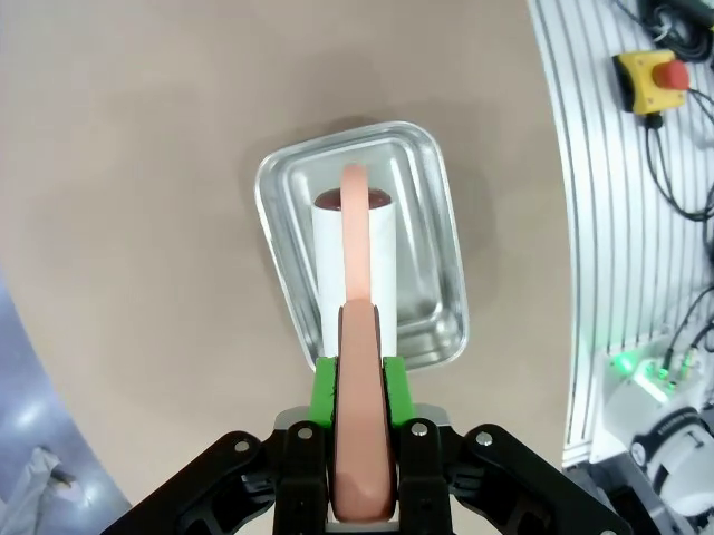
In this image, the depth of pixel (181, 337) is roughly 361mm.
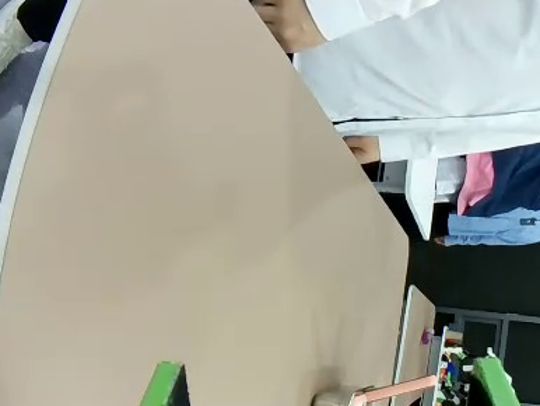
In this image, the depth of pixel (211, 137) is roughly 399mm.
